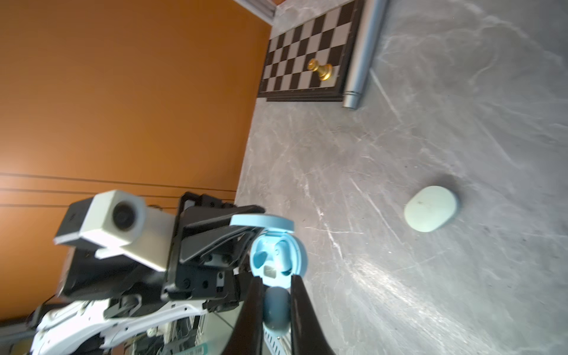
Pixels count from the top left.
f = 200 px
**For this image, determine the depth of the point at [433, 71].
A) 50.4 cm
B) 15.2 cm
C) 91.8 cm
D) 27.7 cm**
D

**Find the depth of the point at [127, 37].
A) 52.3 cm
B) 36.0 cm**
A

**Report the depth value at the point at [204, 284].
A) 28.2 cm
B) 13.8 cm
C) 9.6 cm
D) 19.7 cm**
D

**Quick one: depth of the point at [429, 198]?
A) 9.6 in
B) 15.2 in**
A

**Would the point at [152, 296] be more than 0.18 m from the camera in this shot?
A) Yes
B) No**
A

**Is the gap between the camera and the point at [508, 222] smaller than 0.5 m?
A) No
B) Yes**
B

